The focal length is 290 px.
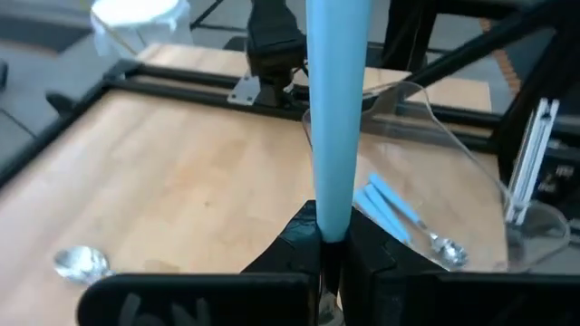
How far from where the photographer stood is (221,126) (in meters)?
0.520

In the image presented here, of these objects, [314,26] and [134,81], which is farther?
[134,81]

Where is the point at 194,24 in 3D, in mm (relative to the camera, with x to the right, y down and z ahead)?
(-863, -1240, 2564)

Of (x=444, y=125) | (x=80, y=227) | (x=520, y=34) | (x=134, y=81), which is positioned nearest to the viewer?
(x=520, y=34)

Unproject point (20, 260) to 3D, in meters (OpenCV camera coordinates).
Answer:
(-0.361, 0.126, 0.386)

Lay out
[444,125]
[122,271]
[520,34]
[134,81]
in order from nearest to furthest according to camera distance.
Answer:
[520,34] < [122,271] < [444,125] < [134,81]

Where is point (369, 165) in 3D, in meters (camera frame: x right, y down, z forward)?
(0.116, -0.001, 0.443)

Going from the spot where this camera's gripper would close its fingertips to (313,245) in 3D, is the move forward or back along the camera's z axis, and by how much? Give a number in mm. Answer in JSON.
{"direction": "back", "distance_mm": 39}

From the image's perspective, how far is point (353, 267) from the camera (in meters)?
0.070

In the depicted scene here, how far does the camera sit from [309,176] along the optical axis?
43.9 centimetres

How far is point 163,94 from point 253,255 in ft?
1.267

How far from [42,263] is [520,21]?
63.4 cm

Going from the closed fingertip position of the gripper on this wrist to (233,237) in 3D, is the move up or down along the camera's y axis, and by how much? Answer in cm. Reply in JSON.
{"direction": "down", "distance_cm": 7.5}

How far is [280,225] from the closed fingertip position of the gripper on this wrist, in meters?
0.289

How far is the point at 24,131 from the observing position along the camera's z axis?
72.05 inches

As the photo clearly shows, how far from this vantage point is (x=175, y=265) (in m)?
0.366

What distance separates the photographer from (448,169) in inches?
16.84

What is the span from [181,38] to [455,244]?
5.201 feet

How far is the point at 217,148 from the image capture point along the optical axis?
0.487m

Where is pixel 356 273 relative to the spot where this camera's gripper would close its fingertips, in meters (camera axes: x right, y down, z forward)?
(0.005, 0.006, -0.041)

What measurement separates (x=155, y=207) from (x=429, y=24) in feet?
2.410

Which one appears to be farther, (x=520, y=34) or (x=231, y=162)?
(x=231, y=162)

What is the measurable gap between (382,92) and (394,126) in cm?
8.1

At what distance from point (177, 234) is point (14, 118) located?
2.308m

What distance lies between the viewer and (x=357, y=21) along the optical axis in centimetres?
5.9

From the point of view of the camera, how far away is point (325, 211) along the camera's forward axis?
3.14 inches

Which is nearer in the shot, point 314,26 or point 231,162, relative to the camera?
point 314,26
